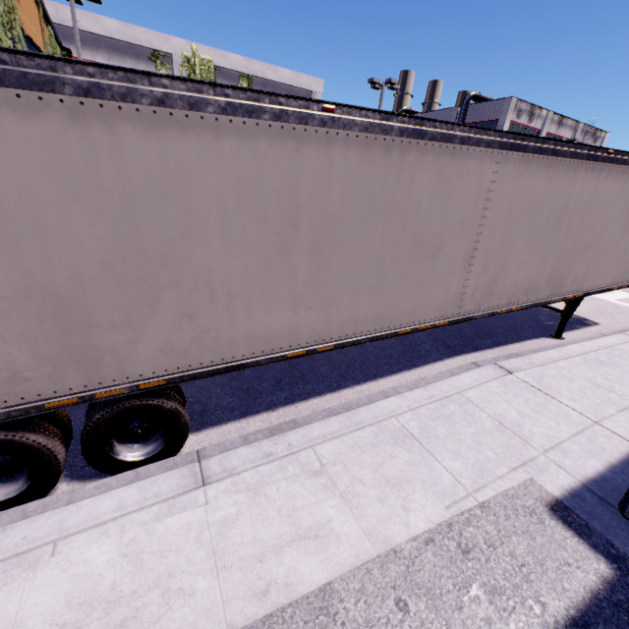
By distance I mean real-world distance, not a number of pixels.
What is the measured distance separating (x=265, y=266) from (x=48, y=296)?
1925 millimetres

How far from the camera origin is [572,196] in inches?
213

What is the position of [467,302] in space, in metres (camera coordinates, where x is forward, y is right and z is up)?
(5.27, 2.56, 0.21)

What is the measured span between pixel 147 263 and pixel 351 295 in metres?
2.37

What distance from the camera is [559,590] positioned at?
2.50 metres

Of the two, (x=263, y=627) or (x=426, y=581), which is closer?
(x=263, y=627)

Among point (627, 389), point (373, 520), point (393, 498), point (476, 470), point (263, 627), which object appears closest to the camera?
point (263, 627)

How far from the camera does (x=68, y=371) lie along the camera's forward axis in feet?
9.74

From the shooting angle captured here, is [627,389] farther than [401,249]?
Yes

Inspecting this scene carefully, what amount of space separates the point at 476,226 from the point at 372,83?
2359 cm

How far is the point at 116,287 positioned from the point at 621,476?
5.74 metres

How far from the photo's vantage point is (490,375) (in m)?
5.23

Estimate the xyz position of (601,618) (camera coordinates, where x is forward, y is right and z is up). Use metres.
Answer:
(2.35, 2.15, -2.27)

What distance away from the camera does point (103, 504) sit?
3061 mm

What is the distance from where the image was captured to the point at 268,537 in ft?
8.94

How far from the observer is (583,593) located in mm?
2498

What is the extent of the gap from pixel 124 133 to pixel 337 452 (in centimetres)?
377

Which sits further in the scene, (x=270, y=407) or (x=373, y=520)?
(x=270, y=407)

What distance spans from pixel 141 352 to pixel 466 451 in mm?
3879

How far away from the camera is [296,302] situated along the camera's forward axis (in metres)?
3.79

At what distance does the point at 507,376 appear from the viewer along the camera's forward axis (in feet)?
17.3

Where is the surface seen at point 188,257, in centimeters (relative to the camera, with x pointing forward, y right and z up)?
(304, -122, 56)

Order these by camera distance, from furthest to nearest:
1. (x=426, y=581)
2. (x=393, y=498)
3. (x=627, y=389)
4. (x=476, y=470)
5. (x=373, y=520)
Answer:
(x=627, y=389), (x=476, y=470), (x=393, y=498), (x=373, y=520), (x=426, y=581)
